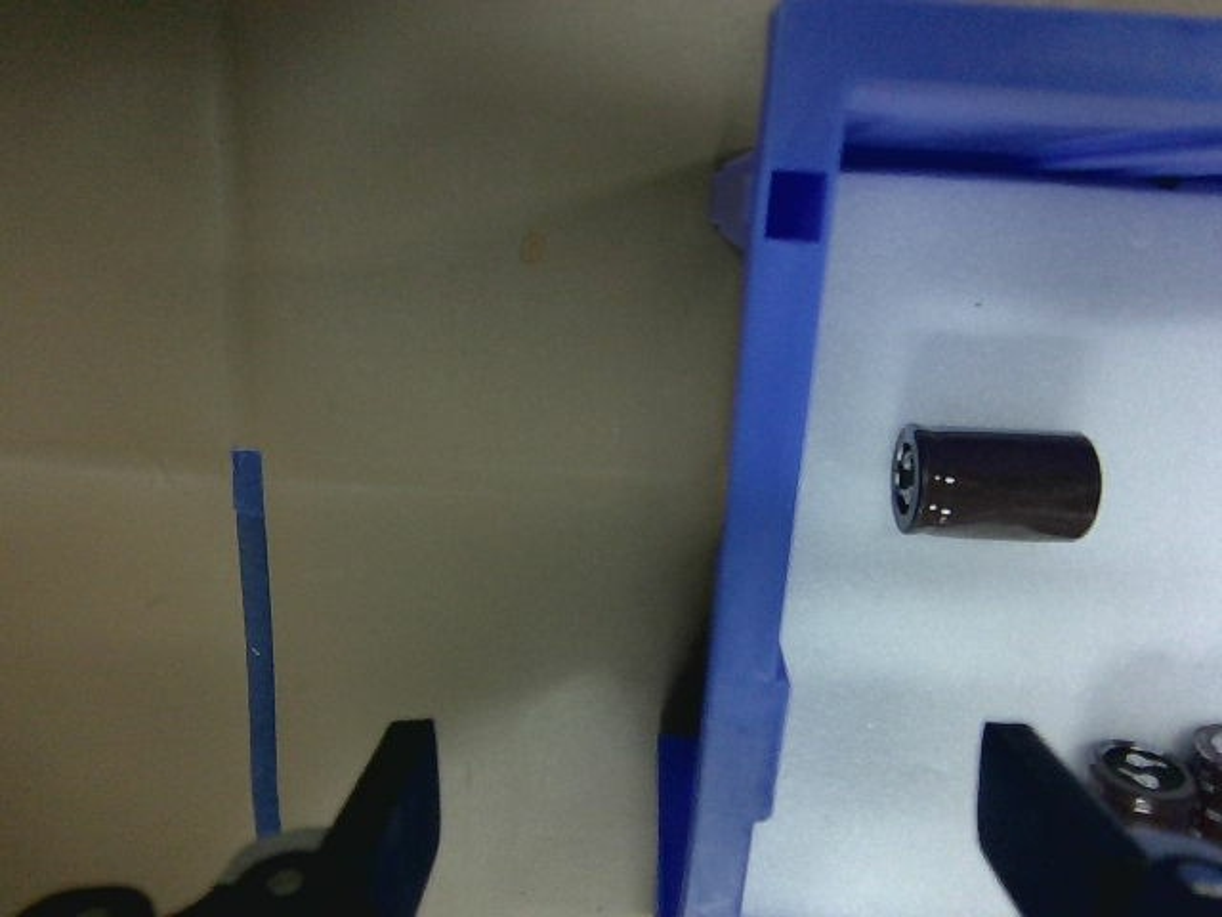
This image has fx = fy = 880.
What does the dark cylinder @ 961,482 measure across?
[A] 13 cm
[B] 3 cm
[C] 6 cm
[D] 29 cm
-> B
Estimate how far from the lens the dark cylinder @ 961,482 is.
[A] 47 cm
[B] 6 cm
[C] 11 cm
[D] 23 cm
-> D
